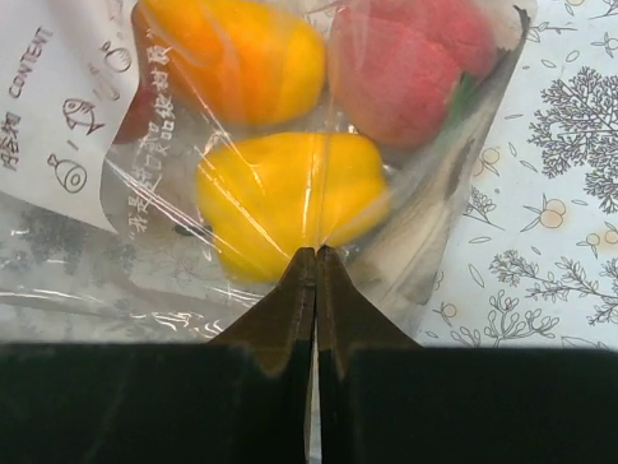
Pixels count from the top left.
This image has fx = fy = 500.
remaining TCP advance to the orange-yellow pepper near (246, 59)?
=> 10.1 centimeters
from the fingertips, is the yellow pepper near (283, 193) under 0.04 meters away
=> No
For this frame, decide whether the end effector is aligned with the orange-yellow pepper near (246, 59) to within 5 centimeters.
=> Yes
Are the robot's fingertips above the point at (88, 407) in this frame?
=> Yes
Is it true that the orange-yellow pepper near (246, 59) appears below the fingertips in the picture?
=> No
